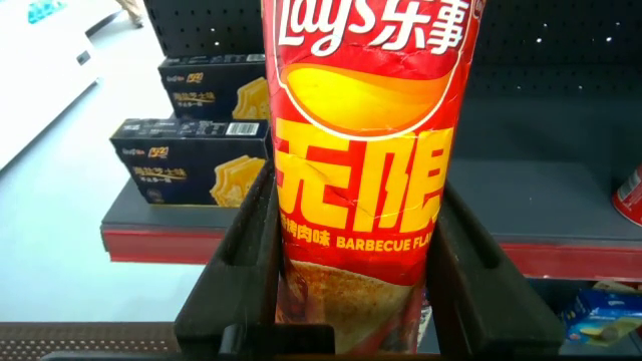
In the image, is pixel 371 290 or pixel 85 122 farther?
pixel 85 122

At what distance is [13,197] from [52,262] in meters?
0.505

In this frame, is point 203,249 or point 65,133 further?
point 65,133

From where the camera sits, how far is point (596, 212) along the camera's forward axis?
1.228 ft

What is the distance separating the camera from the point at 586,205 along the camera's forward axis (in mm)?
382

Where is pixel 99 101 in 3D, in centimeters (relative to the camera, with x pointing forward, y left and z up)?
(201.5, 138.2, 50.7)

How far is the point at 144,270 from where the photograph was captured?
128.4cm

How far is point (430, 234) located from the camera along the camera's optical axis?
85mm

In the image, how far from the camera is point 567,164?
0.429 m

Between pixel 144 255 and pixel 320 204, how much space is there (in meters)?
0.381

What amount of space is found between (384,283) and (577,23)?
0.573 meters

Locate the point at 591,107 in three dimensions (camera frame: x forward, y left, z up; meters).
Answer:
(0.512, -0.424, 0.119)

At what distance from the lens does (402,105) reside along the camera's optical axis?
6.7cm

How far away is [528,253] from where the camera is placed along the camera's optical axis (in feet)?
1.132

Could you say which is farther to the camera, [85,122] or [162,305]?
[85,122]

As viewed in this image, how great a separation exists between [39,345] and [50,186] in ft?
5.268

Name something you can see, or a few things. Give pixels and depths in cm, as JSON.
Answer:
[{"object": "grey shelf", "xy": [547, 201], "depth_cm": 38.8}, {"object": "upright red chips can", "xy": [366, 110], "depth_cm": 6.7}]

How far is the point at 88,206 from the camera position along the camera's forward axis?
4.928 feet
